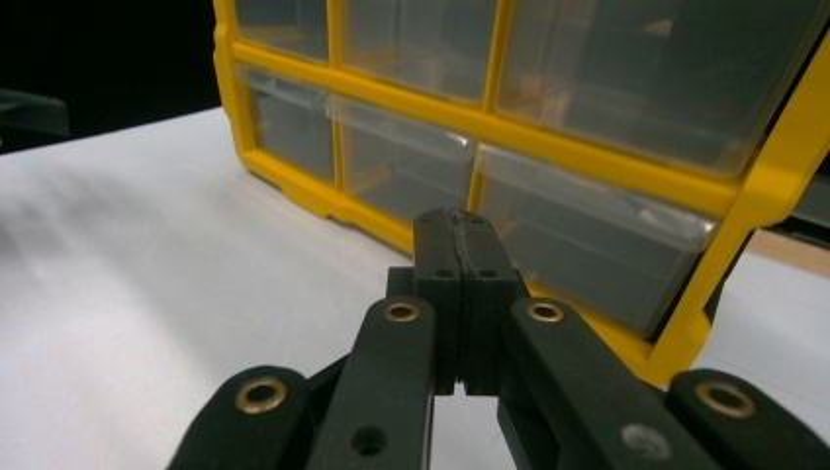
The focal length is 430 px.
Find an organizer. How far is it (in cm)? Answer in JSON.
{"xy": [611, 122], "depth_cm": 19.1}
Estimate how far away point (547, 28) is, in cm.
19.3
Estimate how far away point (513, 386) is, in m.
0.077
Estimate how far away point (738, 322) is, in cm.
27.9
